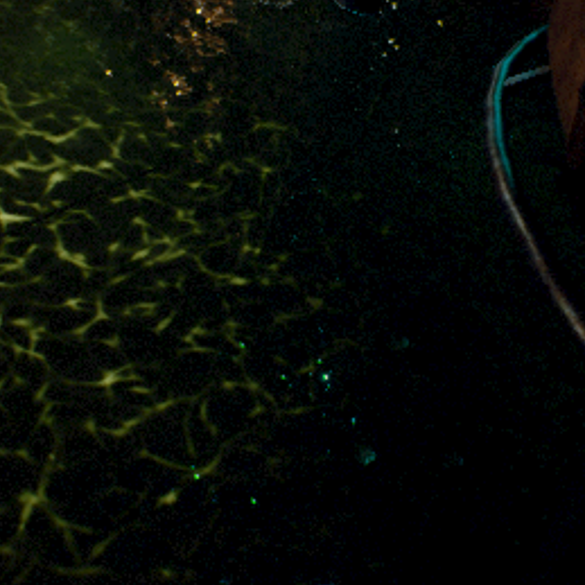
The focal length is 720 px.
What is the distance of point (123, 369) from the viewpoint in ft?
30.2

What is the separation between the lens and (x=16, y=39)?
12.9 m

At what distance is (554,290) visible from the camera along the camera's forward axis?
207 centimetres

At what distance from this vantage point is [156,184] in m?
11.4

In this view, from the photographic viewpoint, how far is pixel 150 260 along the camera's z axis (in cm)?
1054

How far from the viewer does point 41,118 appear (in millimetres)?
11125

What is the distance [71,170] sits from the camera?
10921 mm

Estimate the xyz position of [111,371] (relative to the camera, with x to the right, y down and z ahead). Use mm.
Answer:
(-2132, 860, 9152)

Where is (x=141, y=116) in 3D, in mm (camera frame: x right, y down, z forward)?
(-2569, -3106, 12358)

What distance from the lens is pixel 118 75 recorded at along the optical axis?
13.0 m

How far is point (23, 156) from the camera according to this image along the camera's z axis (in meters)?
10.7
